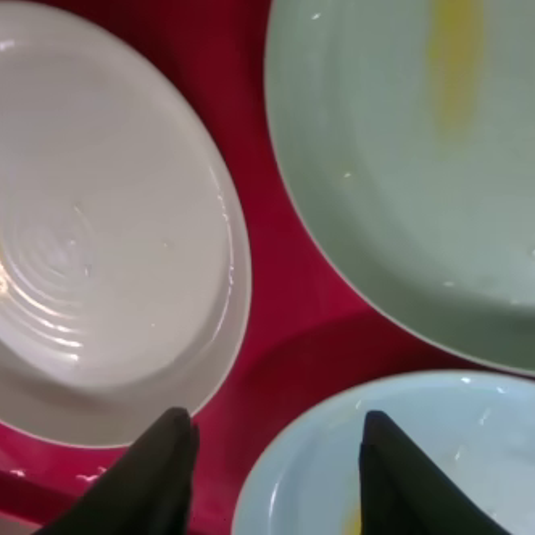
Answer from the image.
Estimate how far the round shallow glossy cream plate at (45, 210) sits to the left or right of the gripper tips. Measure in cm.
left 10.2

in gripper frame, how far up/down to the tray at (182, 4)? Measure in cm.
up 7.2

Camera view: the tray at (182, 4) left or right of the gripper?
left

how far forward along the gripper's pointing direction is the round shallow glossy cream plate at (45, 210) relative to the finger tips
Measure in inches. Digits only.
5.7

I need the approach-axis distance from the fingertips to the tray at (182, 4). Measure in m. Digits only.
0.137

